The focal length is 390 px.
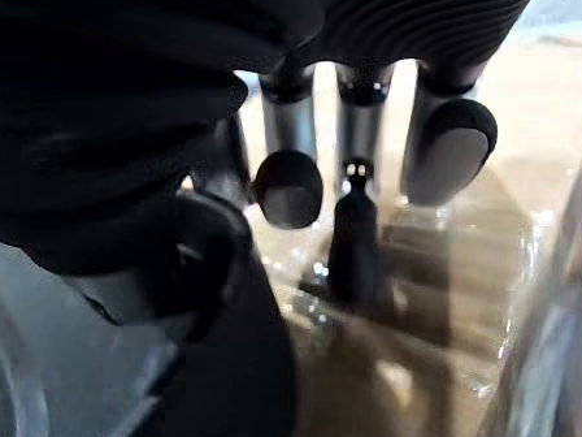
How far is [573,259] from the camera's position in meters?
0.15

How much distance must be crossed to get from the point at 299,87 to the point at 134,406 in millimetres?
82

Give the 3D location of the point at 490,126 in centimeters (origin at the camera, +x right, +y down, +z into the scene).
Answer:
(5.3, -2.4, 10.3)

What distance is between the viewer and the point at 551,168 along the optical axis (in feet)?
0.48

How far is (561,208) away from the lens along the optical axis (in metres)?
0.13

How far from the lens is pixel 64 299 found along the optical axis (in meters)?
0.11

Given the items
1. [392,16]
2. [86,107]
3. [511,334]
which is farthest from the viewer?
[511,334]

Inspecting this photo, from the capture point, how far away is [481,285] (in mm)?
113

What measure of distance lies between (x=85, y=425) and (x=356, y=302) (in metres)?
0.07

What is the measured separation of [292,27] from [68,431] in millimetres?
92

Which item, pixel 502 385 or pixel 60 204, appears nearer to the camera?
pixel 60 204

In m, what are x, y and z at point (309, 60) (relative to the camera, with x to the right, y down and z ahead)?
(0.005, -0.037, 0.092)

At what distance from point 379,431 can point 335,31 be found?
89 mm

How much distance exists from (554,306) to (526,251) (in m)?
0.04

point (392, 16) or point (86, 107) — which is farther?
point (392, 16)

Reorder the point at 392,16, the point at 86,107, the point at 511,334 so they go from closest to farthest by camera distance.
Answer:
the point at 86,107
the point at 392,16
the point at 511,334

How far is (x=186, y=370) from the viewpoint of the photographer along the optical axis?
6.8 centimetres

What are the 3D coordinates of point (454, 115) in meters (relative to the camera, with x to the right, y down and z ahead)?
(0.043, -0.027, 0.102)

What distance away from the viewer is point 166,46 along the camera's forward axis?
50 mm

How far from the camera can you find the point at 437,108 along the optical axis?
10.6 cm

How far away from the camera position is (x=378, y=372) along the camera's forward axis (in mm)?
100

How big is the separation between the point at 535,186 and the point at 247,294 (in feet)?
0.38
